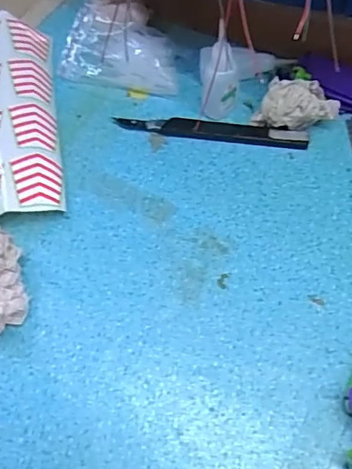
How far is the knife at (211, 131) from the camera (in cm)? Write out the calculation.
Edge pixels: (114, 121), (309, 141)
True size across the view ~ 16.6 cm
Apparent size = sqrt((309 - 114)**2 + (141 - 121)**2) = 196 px
Focal length ~ 490 px
Distance = focal length * true size / apparent size = 490 * 16.6 / 196 = 41.5 cm
